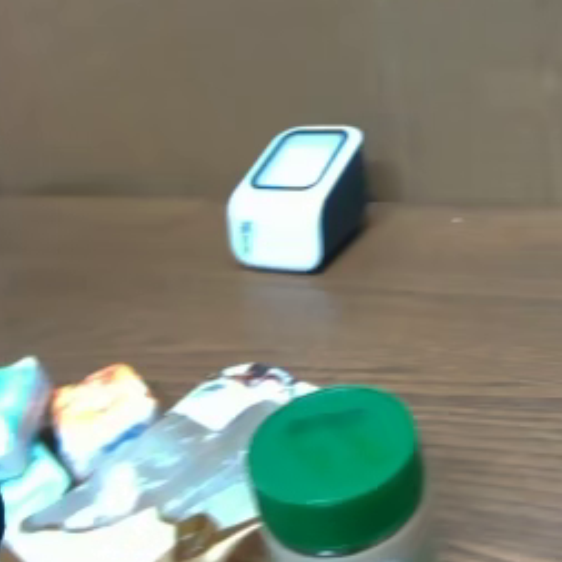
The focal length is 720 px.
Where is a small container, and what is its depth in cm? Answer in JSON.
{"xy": [336, 454], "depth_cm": 26.6}
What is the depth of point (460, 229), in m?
0.630
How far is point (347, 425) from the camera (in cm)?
28.0
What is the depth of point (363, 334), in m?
0.496
